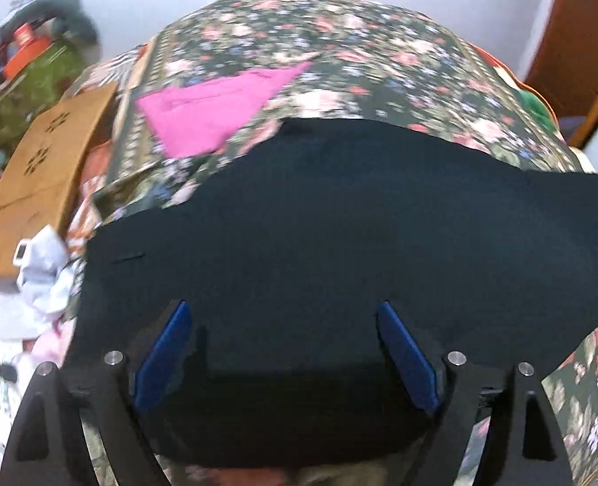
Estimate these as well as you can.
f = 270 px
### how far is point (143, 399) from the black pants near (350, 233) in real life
5.7 inches

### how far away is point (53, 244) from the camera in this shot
10.7 inches

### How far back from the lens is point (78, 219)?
13.3 inches

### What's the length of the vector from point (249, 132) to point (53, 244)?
12.9 inches

